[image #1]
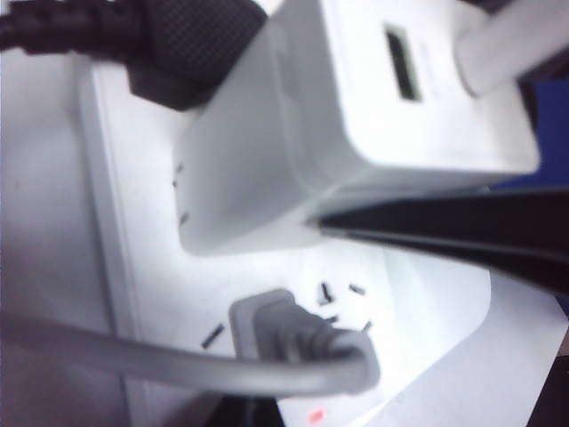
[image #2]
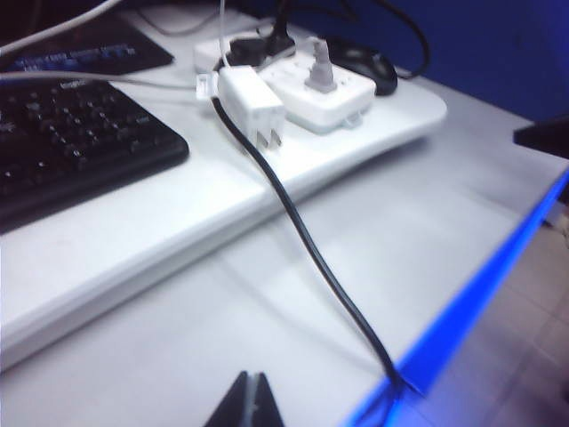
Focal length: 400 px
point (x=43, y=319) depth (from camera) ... 0.210 metres
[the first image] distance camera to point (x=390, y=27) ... 0.061 metres
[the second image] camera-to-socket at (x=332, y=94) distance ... 0.374 metres
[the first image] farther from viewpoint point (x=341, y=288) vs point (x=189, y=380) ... point (x=341, y=288)
